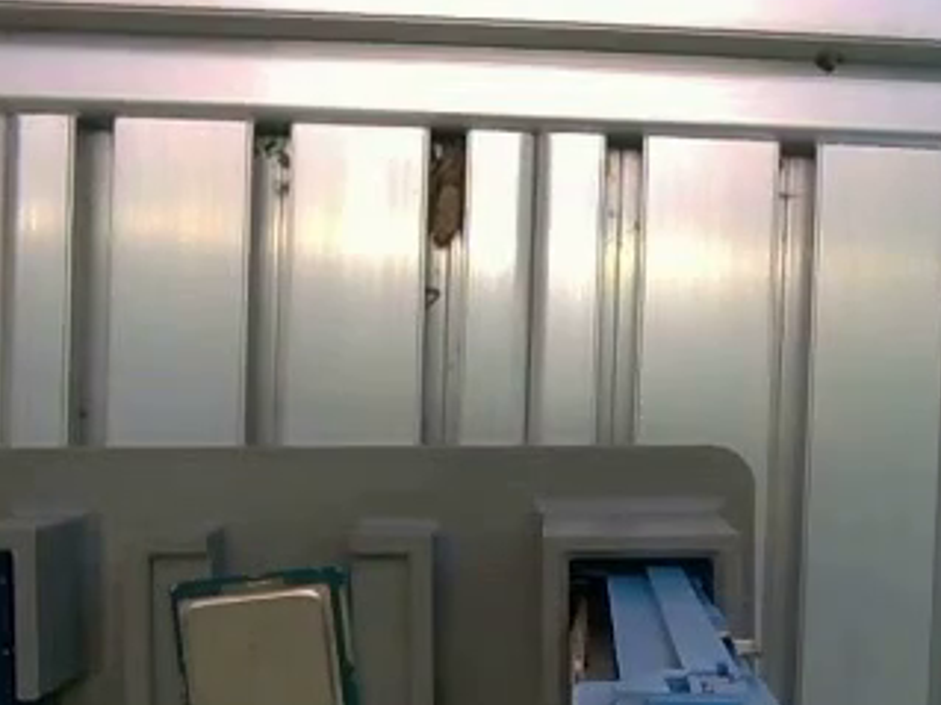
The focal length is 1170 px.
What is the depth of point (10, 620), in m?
0.239
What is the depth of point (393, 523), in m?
0.256
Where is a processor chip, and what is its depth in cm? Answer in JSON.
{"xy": [258, 638], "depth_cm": 24.7}
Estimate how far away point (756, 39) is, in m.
0.268
